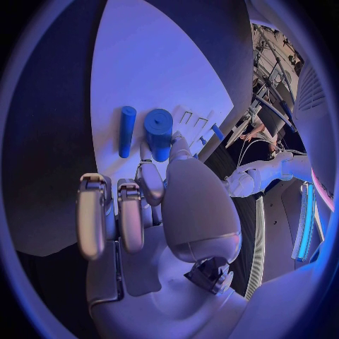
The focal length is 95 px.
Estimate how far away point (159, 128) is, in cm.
9.8
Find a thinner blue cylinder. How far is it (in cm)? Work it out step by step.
Pixel: (127, 130)
Edges: (123, 158), (129, 106)
Span in the image = sqrt((129 - 123)^2 + (158 - 106)^2) = 52 px
Actual span: about 5.0 cm
Distance = focal length * actual span / span in the image = 95 * 5.0 / 52 = 9.1 cm
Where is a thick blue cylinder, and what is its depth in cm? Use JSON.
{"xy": [159, 130], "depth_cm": 9.7}
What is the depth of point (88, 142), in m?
0.079
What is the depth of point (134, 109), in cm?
8.0
